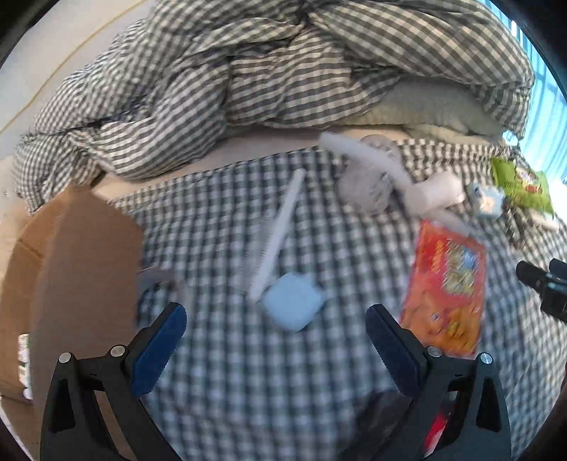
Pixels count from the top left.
Looking at the front of a transparency of this image, is the white hand fan at pixel (386, 177) on the right or left of the tape roll at pixel (161, 284)?
Answer: right
Treating the picture as a map oriented with south at the top, which is further south: the white hand fan at pixel (386, 177) or the orange packet at pixel (444, 284)?
Answer: the white hand fan
In standard image coordinates, is the x value of the tape roll at pixel (161, 284) less than half the image width?
Answer: yes
If this photo were flipped upside down, would the white hand fan at pixel (386, 177) appear above the tape roll at pixel (161, 284)?
Answer: no
